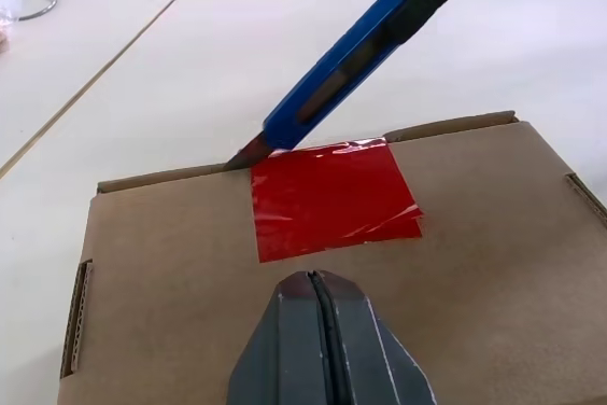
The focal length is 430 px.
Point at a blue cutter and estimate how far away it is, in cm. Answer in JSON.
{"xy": [391, 22], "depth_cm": 11.4}
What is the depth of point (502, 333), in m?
0.095
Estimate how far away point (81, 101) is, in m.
0.297
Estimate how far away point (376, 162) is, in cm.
13.3
